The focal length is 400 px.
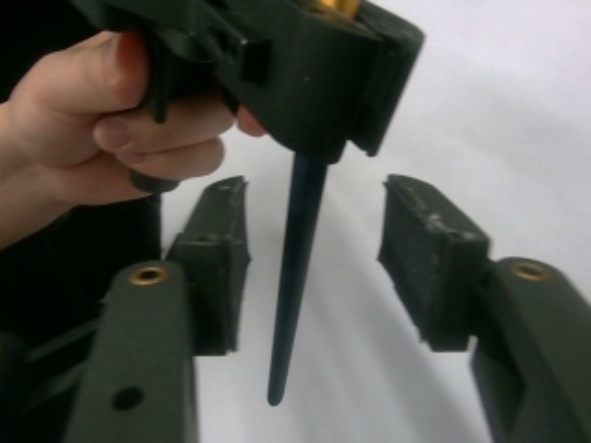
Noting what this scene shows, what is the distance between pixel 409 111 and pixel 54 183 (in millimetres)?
216

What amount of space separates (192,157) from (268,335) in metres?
0.103

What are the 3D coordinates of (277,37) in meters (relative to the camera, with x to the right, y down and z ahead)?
(-0.003, -0.034, 0.074)

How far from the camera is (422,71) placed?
288 mm

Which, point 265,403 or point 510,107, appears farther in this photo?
point 510,107

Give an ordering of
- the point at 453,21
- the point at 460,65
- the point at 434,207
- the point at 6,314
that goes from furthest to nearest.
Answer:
the point at 6,314, the point at 453,21, the point at 460,65, the point at 434,207

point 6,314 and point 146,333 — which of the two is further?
point 6,314

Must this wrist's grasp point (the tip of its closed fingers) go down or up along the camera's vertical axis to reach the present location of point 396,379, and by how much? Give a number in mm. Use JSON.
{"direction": "down", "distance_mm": 59}

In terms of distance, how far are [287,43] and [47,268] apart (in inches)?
15.75

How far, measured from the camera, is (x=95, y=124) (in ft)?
0.547

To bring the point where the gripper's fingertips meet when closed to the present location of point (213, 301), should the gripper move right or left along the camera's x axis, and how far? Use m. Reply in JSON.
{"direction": "left", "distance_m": 0.023}

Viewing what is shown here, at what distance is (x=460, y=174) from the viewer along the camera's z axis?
21.5 cm

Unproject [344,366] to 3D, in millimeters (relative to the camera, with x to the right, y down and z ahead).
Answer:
(22, 66, 184)

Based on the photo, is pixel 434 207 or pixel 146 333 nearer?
pixel 146 333

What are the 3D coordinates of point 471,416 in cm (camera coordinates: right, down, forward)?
(6.4, 7.0, 14.5)

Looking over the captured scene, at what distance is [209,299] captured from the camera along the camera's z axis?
0.080m

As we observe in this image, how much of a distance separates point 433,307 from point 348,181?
18.1 cm

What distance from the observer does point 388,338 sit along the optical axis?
0.181 metres

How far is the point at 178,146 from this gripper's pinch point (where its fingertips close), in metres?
0.098

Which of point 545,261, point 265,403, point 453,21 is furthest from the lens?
point 453,21

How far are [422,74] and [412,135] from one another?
6.2 cm

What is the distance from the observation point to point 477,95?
0.244 meters

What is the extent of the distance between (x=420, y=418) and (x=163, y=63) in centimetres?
16.2

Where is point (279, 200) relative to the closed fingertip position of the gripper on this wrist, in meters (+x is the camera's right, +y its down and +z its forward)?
(-0.018, -0.022, 0.174)

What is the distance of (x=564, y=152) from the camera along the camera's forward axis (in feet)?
0.622

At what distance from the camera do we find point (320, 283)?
22.1 centimetres

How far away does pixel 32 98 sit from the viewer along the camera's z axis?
163mm
